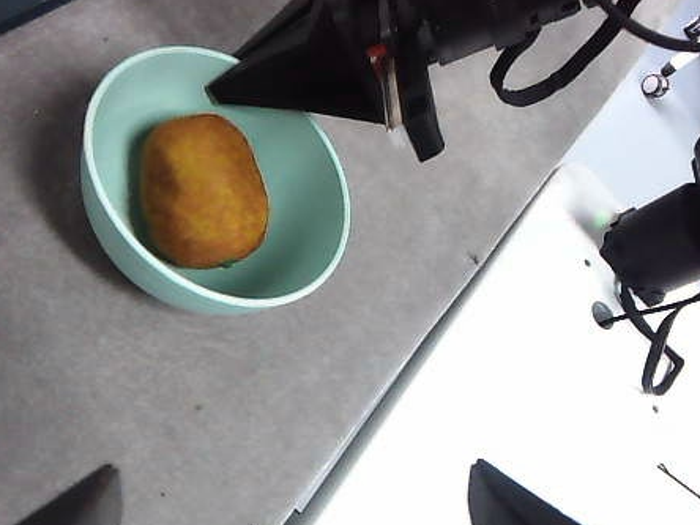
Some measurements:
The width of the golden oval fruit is 5 centimetres.
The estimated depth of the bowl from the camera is 27 centimetres.
